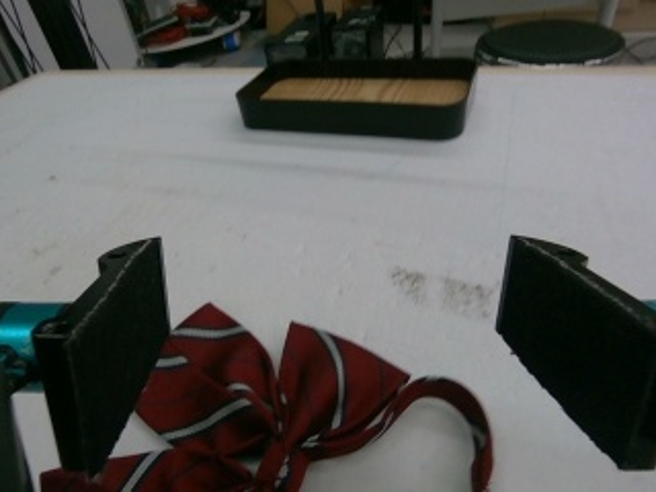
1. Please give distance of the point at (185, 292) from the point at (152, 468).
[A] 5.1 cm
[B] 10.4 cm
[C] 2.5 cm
[B] 10.4 cm
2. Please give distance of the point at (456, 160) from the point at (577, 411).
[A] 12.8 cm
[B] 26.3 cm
[B] 26.3 cm
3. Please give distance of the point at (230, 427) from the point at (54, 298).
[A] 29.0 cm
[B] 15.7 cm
[B] 15.7 cm
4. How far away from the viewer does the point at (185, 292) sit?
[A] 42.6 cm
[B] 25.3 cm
[B] 25.3 cm
